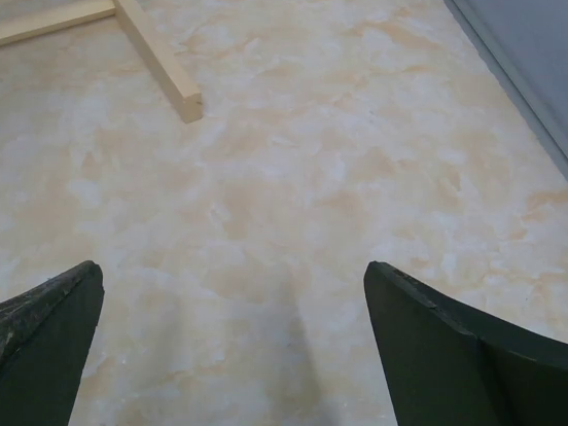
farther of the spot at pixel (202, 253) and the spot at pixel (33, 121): spot at pixel (33, 121)
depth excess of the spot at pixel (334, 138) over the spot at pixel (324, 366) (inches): 3.2
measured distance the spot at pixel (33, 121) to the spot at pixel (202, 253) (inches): 5.9
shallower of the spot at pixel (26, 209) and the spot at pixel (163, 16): spot at pixel (26, 209)
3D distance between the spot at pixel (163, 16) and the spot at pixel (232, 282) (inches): 9.4
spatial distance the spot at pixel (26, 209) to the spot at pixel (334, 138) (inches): 7.6
